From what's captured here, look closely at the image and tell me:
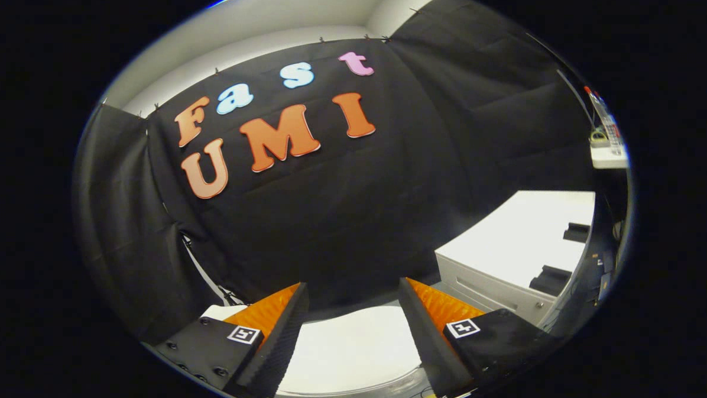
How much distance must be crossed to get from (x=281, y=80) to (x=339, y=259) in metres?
1.367

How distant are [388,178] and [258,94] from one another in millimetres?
1016

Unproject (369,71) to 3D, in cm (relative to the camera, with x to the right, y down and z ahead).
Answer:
(10.9, -102.7, 106.7)

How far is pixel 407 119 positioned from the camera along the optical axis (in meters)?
1.107

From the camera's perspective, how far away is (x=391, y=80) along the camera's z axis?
1.075 meters

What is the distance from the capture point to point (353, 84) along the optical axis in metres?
1.034

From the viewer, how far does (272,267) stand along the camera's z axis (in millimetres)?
1088

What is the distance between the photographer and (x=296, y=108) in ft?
3.238

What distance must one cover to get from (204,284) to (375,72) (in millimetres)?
2189

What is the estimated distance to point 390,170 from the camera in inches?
43.79

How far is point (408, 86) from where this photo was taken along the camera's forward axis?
107.2 cm

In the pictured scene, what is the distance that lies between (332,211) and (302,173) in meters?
0.292

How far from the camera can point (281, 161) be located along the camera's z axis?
1.009 metres

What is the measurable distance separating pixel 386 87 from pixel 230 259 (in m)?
1.690

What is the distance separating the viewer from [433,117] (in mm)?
1111

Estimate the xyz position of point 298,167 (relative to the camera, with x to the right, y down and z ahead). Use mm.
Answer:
(-305, -201, 1031)

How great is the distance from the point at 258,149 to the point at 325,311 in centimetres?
133.4

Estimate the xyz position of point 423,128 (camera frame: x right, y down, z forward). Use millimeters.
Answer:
(446, -521, 1110)
